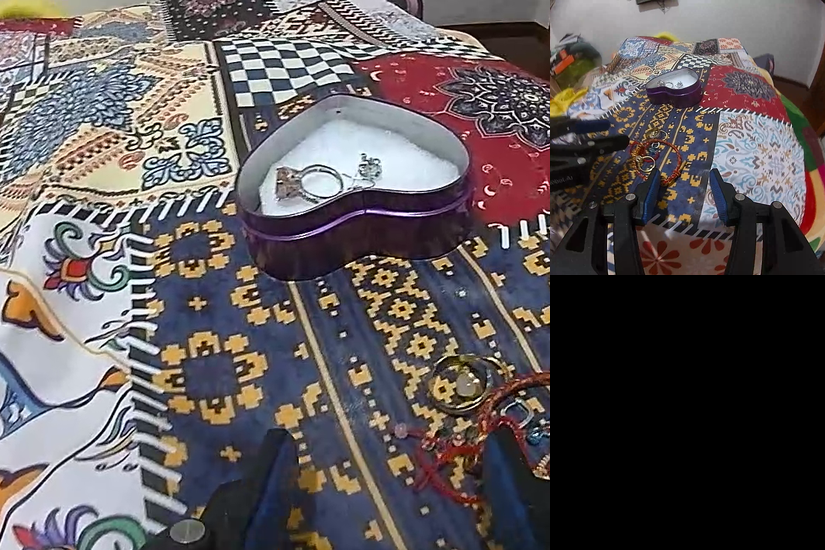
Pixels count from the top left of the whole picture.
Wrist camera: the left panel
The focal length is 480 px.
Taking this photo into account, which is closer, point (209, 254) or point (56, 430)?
point (56, 430)

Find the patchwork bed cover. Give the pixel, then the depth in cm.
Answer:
[4,303], 17.8 cm

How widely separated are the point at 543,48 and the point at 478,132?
2029 millimetres

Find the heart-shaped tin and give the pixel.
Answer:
(361, 209)

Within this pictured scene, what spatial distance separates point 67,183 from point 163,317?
0.349 feet

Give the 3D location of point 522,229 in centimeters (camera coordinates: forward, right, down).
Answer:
(18.7, 10.6, -2.2)

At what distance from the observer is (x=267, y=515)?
0.292 ft

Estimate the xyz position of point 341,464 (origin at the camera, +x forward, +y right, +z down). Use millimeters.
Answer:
(140, 19, 59)

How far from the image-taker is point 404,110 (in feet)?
0.70

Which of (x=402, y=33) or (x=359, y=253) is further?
(x=402, y=33)

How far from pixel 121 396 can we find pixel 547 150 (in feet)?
0.77

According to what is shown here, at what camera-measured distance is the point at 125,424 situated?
0.14 meters

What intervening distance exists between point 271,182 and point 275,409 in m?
0.10

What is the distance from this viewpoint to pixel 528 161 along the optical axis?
21.8 centimetres

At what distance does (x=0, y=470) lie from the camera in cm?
12.4

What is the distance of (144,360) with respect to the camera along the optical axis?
0.568 ft

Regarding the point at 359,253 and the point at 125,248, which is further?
the point at 125,248

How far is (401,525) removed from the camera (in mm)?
120

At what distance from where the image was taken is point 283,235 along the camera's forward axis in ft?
0.60
